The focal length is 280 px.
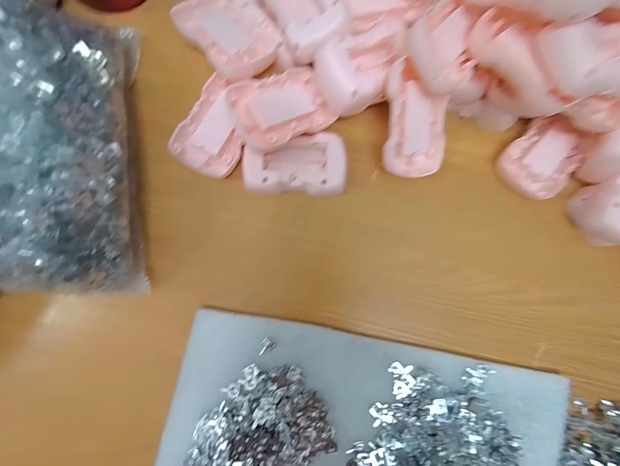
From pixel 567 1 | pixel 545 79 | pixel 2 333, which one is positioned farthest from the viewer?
pixel 2 333

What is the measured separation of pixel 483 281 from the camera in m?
0.243

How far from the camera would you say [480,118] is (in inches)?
9.92

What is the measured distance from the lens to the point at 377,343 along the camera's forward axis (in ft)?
0.728

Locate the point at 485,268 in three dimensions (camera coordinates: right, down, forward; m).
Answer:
(0.155, 0.031, 0.245)

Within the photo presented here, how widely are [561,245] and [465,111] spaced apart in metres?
0.152

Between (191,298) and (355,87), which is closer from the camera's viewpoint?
(355,87)

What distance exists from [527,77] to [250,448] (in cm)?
33.2

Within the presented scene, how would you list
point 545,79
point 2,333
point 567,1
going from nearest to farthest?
point 567,1 < point 545,79 < point 2,333

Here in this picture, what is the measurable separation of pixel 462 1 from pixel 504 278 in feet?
0.742

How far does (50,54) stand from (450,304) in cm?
34.4

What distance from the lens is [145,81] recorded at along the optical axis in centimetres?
24.5

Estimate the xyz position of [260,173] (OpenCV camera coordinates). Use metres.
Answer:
(-0.040, -0.048, 0.221)

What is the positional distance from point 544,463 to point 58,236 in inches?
15.13

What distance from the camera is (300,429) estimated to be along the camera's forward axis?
8.09 inches

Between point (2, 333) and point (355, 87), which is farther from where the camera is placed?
point (2, 333)

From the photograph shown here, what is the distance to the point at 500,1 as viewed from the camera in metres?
0.191

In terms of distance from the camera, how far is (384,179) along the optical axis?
0.245 meters

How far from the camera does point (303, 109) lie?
0.751 ft

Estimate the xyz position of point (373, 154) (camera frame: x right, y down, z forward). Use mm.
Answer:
(57, -70, 247)

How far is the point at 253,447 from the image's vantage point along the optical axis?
20.3cm

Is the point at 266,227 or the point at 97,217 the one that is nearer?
the point at 97,217

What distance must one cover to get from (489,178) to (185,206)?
0.271 metres
